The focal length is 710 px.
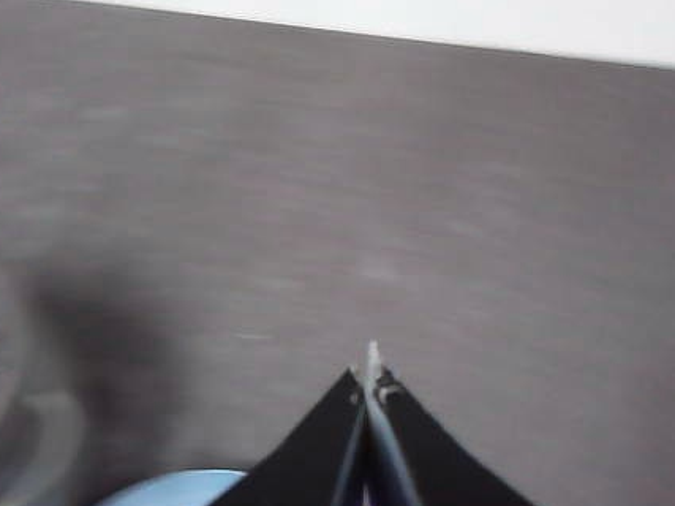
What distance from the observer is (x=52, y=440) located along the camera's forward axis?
0.401 meters

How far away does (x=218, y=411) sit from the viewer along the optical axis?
50.5 cm

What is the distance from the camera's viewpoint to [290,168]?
667 mm

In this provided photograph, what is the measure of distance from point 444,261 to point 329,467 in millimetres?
496

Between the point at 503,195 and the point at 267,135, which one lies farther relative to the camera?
the point at 267,135

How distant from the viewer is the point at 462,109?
2.315 feet

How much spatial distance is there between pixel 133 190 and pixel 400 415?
23.40 inches

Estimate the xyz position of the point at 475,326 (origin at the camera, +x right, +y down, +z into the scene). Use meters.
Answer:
(0.104, 0.056, 0.536)

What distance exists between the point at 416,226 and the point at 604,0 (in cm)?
32.6

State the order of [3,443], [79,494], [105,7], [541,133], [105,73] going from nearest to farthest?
[3,443], [79,494], [541,133], [105,73], [105,7]

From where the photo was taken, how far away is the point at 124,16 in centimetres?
86.9

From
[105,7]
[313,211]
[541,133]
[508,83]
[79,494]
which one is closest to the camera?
[79,494]

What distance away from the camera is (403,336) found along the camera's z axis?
53.6cm

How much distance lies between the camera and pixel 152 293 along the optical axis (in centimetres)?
58.1

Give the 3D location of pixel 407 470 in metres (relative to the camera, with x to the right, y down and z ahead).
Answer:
(0.009, 0.028, 0.090)

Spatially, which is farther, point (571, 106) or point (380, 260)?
point (571, 106)

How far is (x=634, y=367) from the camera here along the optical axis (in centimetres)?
50.3

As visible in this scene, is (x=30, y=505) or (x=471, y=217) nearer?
(x=30, y=505)

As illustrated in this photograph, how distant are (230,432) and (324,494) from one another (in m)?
0.426

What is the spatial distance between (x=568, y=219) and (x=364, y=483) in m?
0.523

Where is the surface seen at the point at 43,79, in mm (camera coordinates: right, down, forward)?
(-318, -188, 789)

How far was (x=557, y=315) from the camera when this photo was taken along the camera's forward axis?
1.760ft

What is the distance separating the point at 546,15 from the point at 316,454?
0.737m
